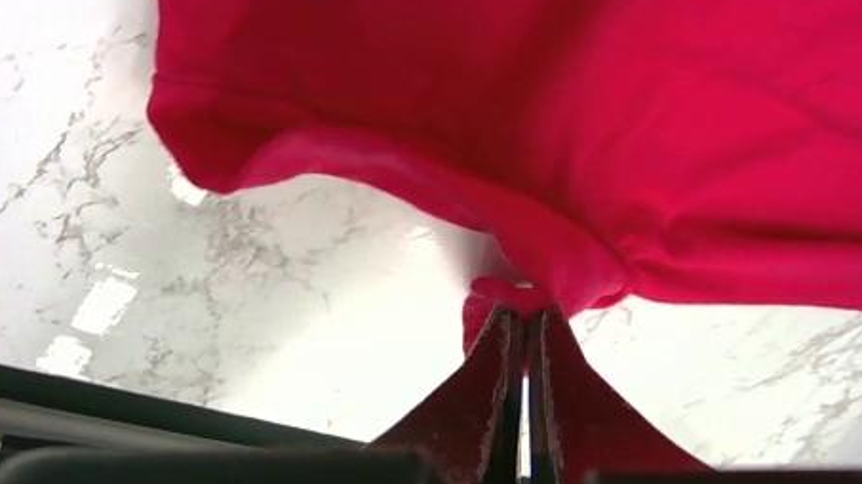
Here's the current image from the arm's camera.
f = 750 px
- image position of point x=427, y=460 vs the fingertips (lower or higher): lower
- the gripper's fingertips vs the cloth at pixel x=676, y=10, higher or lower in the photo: lower
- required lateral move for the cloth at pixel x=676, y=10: right
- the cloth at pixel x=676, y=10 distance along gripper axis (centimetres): 12.8
